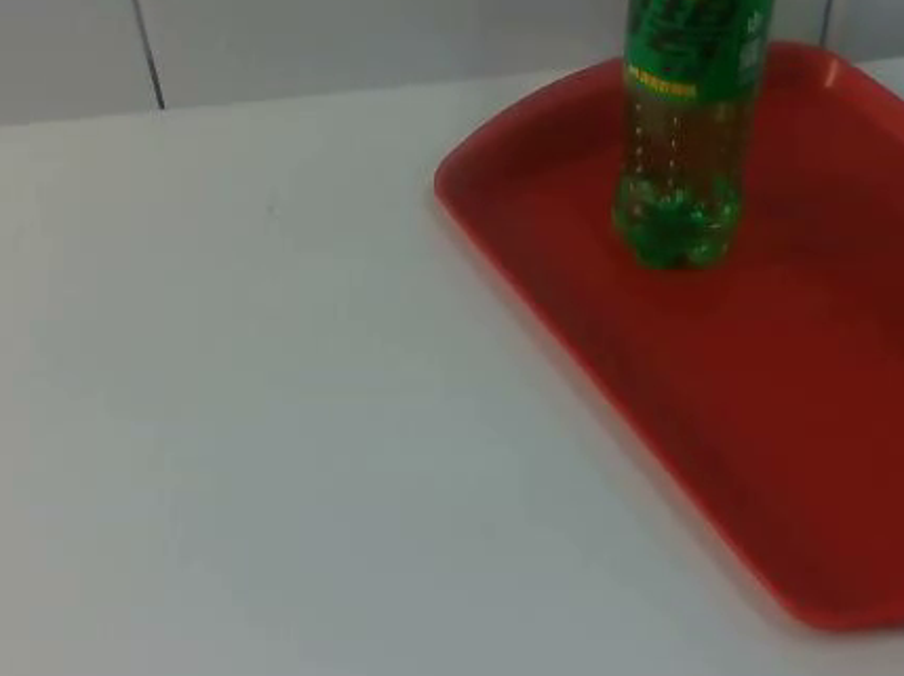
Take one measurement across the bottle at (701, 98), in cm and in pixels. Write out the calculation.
Physical size ≈ 5.5 cm
Edge pixels: (627, 91), (753, 103)
Size in the image = √((753 - 627)² + (103 - 91)²) = 127 px
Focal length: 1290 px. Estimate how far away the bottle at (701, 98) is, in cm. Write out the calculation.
Depth = focal length × physical size / size in the image = 1290 × 5.5 / 127 = 55.9 cm
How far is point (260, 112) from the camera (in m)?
0.75
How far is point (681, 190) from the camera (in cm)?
60.3
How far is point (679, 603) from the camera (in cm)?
49.7
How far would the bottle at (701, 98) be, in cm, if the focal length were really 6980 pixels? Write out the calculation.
Depth = focal length × physical size / size in the image = 6980 × 5.5 / 127 = 302.3 cm
